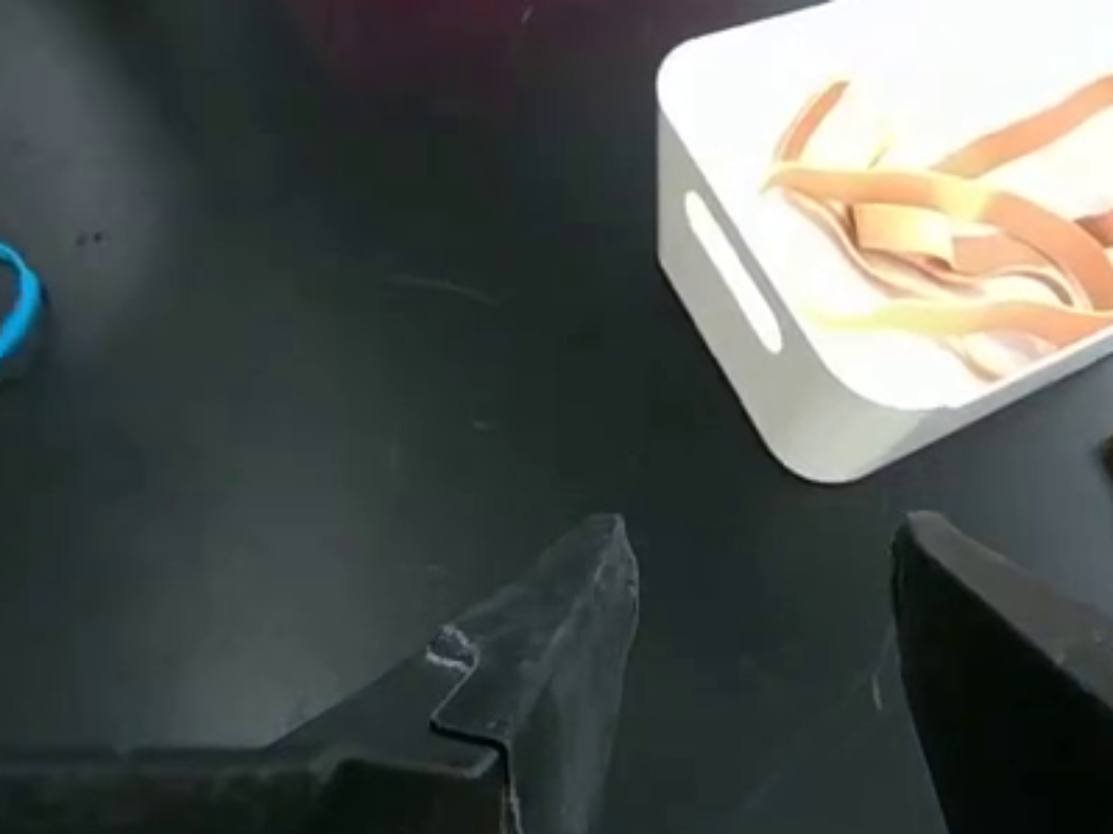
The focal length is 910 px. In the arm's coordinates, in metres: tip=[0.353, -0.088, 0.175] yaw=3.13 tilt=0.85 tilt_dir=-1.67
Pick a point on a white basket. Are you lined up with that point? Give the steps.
White basket: pixel (969, 40)
Going straight down, the gripper lands at: (660, 751)
Gap right in the image ≈ 0.106 m
Gap up in the image ≈ 0.244 m
Image right, in the arm's axes = (cos(yaw), sin(yaw)) = (cos(3.13), sin(3.13)) = (-1.000, 0.012)
Image up, in the arm's axes = (-sin(yaw), cos(yaw)) = (-0.012, -1.000)
Move = gap right × image right + gap up × image up = 0.106 × (-1.000, 0.012) + 0.244 × (-0.012, -1.000) = (-0.109, -0.243) m
Goal = tip + move = (0.353, -0.088) + (-0.109, -0.243) = (0.244, -0.331) m
Length of the move = √((-0.109)² + (-0.243)²) = 0.266 m
Lined up (within 0.02 m)? 0.266 ≥ 0.02, so no
